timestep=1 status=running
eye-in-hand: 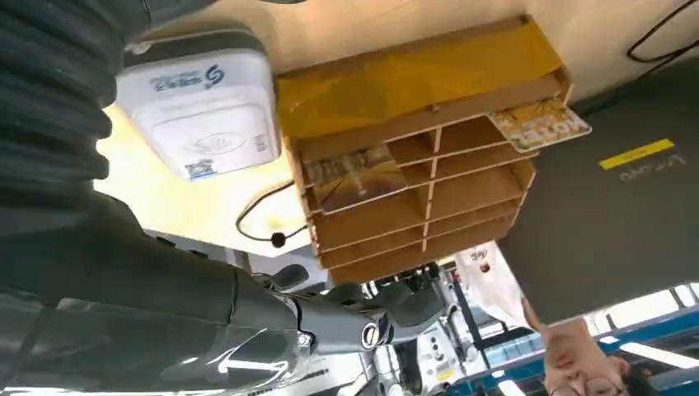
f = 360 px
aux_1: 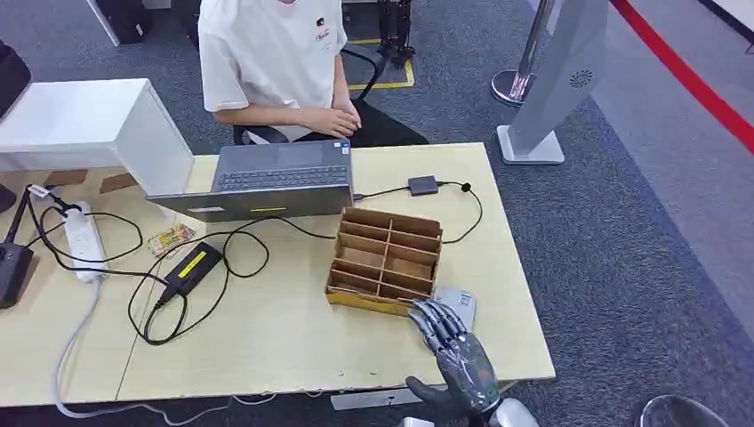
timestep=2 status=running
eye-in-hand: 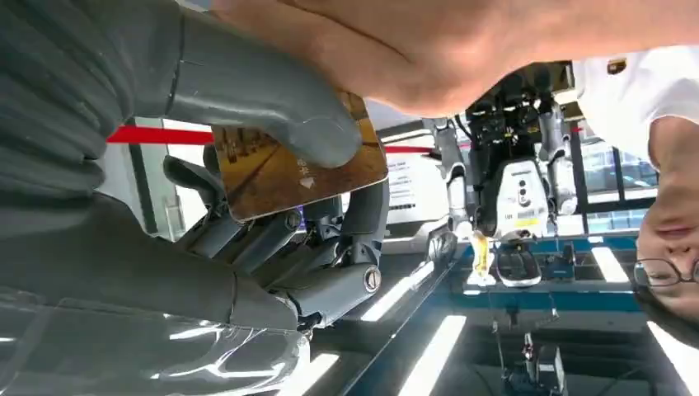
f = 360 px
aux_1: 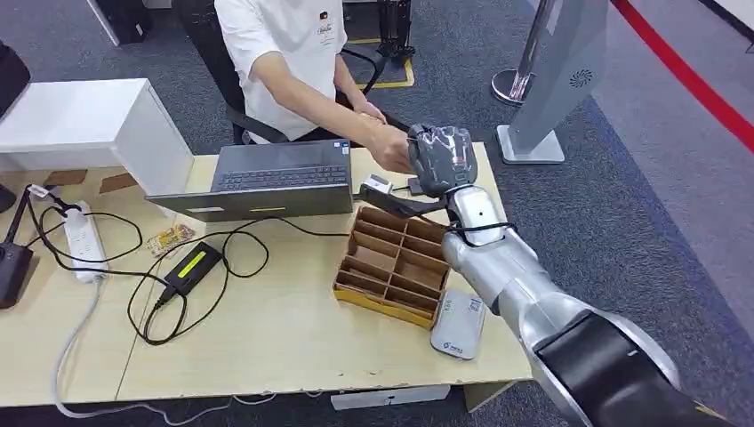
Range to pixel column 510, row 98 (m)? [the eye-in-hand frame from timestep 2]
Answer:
1.794
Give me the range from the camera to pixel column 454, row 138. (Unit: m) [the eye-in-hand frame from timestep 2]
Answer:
1.774
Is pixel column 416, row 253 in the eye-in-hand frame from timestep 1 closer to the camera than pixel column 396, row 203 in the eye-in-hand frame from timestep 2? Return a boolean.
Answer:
True
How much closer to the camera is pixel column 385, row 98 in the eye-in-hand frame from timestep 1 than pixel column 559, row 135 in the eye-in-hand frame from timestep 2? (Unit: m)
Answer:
1.537
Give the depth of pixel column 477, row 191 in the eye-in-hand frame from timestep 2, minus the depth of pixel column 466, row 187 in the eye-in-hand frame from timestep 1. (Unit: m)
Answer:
1.497
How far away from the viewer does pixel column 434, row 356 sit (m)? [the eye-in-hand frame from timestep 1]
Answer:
1.987
